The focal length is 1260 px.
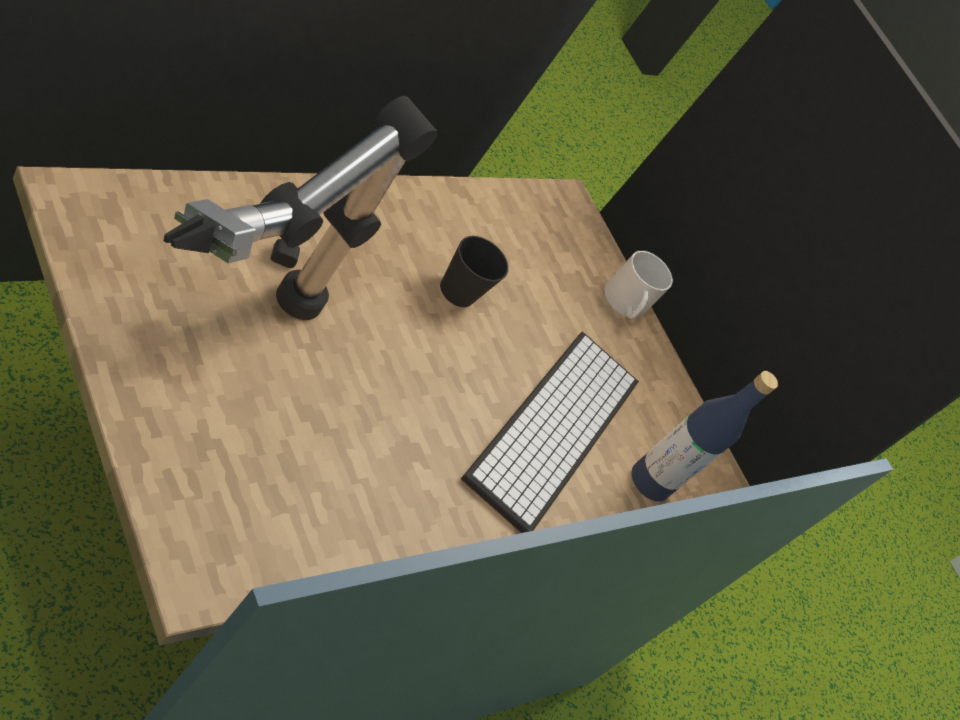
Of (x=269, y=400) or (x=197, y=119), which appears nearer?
(x=269, y=400)

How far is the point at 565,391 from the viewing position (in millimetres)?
2030

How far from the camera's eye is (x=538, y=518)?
1848 millimetres

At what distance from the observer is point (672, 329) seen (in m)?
2.454

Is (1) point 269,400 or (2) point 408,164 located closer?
(1) point 269,400

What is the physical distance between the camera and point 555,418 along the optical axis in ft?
6.506

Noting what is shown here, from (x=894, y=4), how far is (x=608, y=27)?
1094 millimetres

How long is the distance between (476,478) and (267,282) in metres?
0.425

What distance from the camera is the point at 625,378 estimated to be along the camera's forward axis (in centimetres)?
212.3

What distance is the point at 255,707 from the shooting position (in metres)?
1.605

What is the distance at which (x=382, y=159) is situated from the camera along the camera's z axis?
5.191 feet

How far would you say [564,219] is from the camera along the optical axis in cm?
232.3

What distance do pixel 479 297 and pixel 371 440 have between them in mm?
358

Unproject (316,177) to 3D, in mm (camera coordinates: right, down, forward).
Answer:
(-204, -227, 1565)

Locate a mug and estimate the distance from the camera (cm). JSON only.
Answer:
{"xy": [638, 284], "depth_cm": 219.4}

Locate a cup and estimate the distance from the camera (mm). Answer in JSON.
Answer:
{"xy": [480, 263], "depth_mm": 2058}

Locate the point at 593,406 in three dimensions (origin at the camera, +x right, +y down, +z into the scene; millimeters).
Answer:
(185, 76, 2043)

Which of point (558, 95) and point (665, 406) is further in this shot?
point (558, 95)

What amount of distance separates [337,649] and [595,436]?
2.112 ft
